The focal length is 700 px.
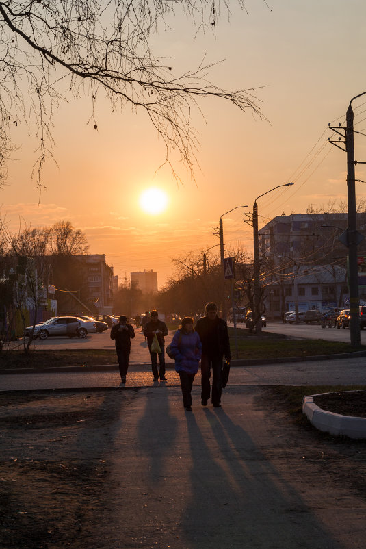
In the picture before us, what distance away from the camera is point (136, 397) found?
42.8 ft

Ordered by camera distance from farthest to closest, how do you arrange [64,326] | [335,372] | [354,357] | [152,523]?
[64,326], [354,357], [335,372], [152,523]

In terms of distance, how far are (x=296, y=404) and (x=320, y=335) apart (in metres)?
33.4

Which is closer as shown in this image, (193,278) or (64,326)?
(64,326)

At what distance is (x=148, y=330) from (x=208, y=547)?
11683 mm

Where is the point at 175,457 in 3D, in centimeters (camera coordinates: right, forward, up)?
(-8, 735, -191)

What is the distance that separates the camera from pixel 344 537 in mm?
4520

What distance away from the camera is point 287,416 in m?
10.1

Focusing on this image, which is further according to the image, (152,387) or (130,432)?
(152,387)

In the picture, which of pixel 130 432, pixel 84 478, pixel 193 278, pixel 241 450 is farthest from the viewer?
pixel 193 278

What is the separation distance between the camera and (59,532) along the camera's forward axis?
15.7 feet

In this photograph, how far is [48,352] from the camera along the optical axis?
27.3m

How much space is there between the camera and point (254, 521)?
4.94 metres

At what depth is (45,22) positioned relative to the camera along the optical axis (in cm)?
638

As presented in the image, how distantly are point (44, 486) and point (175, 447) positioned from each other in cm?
212

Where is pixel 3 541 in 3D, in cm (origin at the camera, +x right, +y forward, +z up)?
(-115, 453, -172)

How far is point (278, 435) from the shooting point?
857 centimetres

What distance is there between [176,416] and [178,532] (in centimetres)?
568

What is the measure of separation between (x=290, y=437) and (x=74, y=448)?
2526 mm

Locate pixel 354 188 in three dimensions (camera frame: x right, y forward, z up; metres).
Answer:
(6.27, 25.80, 3.15)

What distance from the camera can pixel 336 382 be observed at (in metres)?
14.7

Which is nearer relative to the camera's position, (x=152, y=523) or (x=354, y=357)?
(x=152, y=523)

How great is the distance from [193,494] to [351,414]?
335cm
